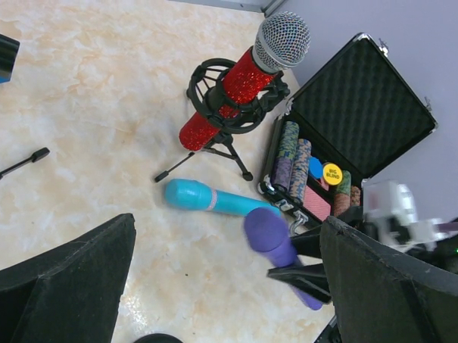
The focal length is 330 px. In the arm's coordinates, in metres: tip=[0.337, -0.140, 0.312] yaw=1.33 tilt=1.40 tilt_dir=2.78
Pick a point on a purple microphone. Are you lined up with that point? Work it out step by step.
Purple microphone: pixel (264, 225)
Where the gripper would land if lowered vertically: (66, 300)
Error right in the picture ≈ 0.147 m
Error up in the picture ≈ 0.071 m
Picture right, in the arm's axes = (cos(yaw), sin(yaw)) = (cos(1.33), sin(1.33)) = (0.238, 0.971)
Picture up, in the arm's axes = (-sin(yaw), cos(yaw)) = (-0.971, 0.238)
Move = error right · picture right + error up · picture up = 0.147 · (0.238, 0.971) + 0.071 · (-0.971, 0.238) = (-0.034, 0.160) m
New position = tip + move = (0.337, -0.140) + (-0.034, 0.160) = (0.303, 0.020) m
Length of the move = √((-0.034)² + 0.160²) = 0.164 m
Lined up (within 0.02 m)? 0.164 ≥ 0.02, so no
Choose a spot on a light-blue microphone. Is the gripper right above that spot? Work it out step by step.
Light-blue microphone: pixel (191, 194)
Where the gripper would land if lowered vertically: (66, 300)
Error right in the picture ≈ 0.128 m
Error up in the picture ≈ 0.152 m
Picture right, in the arm's axes = (cos(yaw), sin(yaw)) = (cos(1.33), sin(1.33)) = (0.238, 0.971)
Picture up, in the arm's axes = (-sin(yaw), cos(yaw)) = (-0.971, 0.238)
Move = error right · picture right + error up · picture up = 0.128 · (0.238, 0.971) + 0.152 · (-0.971, 0.238) = (-0.117, 0.160) m
New position = tip + move = (0.337, -0.140) + (-0.117, 0.160) = (0.220, 0.020) m
Length of the move = √((-0.117)² + 0.160²) = 0.198 m
Lined up (within 0.02 m)? 0.198 ≥ 0.02, so no
